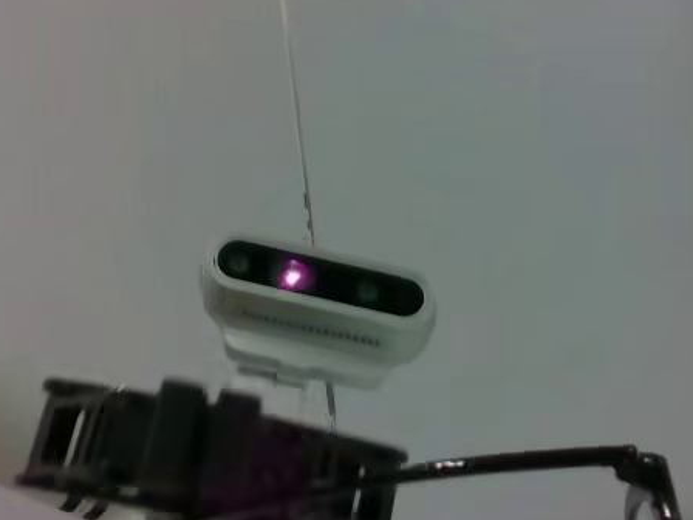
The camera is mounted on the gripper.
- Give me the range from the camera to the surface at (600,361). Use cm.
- 81.3 cm
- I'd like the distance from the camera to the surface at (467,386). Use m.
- 0.802 m
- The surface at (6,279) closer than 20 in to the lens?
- no
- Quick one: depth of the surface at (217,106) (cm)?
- 76.5 cm
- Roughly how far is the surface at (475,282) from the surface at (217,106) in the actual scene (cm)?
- 25.8 cm
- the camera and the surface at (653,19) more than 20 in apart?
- yes
